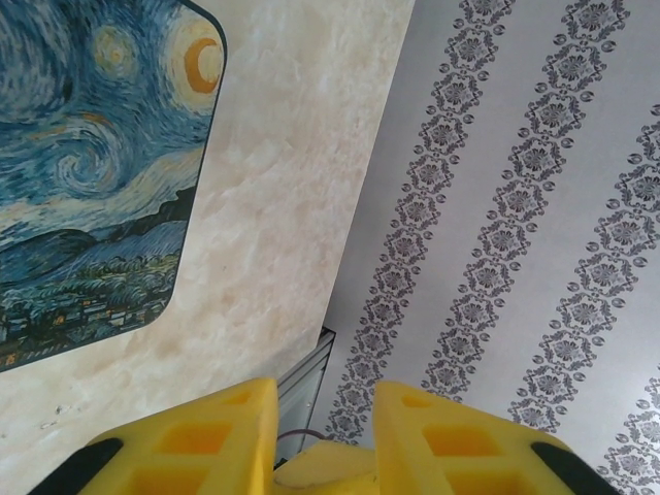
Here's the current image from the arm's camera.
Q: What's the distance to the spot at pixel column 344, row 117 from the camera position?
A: Looks like 0.449 meters.
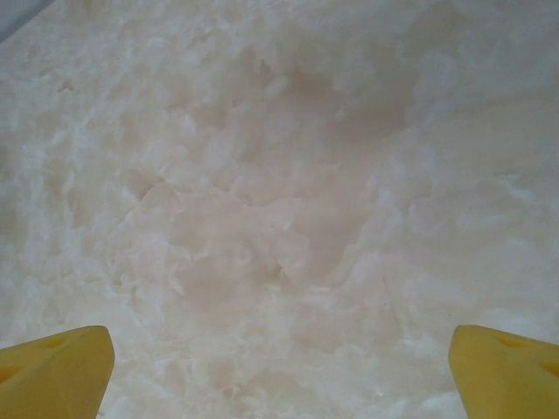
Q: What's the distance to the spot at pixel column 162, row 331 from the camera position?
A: Looks like 0.269 meters.
